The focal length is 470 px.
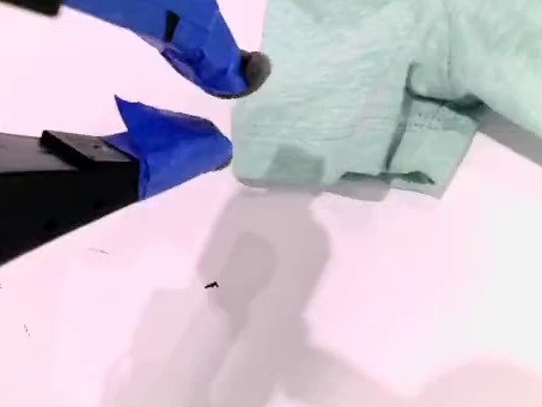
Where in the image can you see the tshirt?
[422,40]

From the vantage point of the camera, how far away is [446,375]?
0.092 meters

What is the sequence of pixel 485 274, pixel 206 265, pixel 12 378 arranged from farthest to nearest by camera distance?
pixel 12 378 > pixel 206 265 > pixel 485 274

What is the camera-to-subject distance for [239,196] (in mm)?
124

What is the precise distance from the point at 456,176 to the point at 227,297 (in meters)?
0.063

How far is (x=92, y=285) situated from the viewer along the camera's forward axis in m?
0.155

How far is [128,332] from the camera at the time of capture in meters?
0.144

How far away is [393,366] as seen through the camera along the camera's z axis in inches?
3.84

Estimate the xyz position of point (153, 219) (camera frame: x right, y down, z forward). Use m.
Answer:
(-0.035, 0.005, 0.141)

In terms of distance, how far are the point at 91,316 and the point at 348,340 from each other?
0.301 ft

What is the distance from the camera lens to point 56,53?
0.180m

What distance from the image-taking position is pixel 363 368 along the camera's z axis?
0.332ft

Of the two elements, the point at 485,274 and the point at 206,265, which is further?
the point at 206,265

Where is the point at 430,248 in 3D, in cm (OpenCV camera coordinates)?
(3.1, 0.9, 9.6)

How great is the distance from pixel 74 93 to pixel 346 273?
124 millimetres

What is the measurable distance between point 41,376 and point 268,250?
109 mm

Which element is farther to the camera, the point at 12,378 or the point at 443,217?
the point at 12,378

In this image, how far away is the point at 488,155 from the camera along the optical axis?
0.091 metres
